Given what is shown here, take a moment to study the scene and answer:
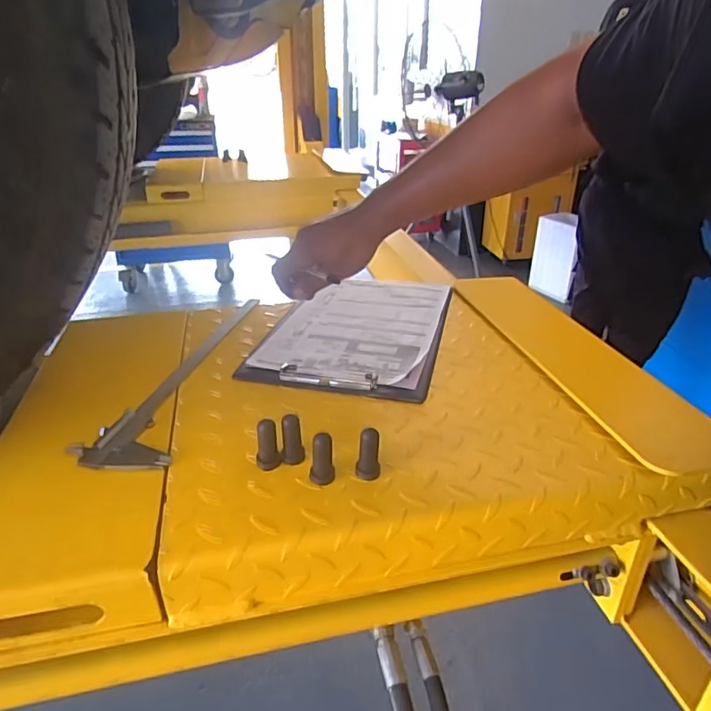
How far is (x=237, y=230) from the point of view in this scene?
5.713 feet

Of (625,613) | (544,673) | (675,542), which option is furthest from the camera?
(544,673)

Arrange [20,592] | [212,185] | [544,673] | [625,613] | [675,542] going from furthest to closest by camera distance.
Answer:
[212,185] → [544,673] → [625,613] → [675,542] → [20,592]

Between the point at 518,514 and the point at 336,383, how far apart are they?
0.820 feet

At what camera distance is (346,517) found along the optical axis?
444 mm

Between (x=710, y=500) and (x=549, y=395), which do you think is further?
(x=549, y=395)

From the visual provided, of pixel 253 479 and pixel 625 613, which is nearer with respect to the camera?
pixel 253 479

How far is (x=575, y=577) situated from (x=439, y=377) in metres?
0.245

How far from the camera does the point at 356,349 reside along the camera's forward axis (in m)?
0.693

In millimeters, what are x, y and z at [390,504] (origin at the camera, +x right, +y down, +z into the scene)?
(30, 126, 457)

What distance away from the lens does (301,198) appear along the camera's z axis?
1757mm

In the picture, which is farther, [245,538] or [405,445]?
[405,445]

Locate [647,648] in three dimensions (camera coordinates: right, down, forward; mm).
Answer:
(285, 286, 536)

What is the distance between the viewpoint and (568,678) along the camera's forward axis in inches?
47.51

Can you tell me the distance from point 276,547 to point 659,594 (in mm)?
397

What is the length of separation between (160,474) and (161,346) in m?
0.282

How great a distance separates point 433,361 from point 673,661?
14.83 inches

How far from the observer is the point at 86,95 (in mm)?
362

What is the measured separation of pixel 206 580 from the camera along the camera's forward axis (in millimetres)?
426

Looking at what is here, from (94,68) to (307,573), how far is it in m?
0.409

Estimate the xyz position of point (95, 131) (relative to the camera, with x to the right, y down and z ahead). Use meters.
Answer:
(-0.187, -0.161, 0.379)

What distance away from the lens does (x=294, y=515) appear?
1.461 feet

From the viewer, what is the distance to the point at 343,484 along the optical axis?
0.483 metres
